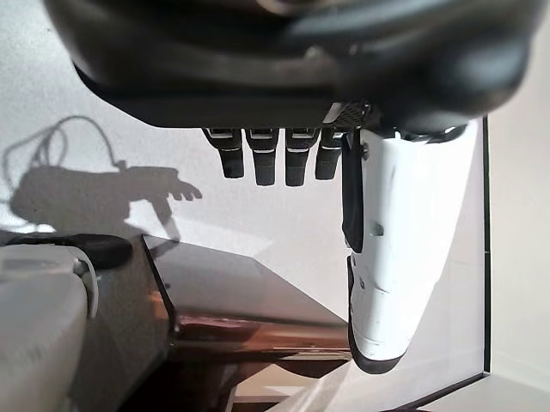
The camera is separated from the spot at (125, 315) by 444 millimetres.
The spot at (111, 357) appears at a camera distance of 431 millimetres.
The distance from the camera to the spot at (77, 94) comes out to 440 millimetres.
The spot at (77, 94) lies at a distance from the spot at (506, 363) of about 1567 millimetres.
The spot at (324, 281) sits 665 millimetres from the camera.
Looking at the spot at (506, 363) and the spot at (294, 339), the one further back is the spot at (506, 363).
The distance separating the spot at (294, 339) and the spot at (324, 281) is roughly 403 millimetres.
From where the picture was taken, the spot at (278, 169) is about 620 millimetres away.
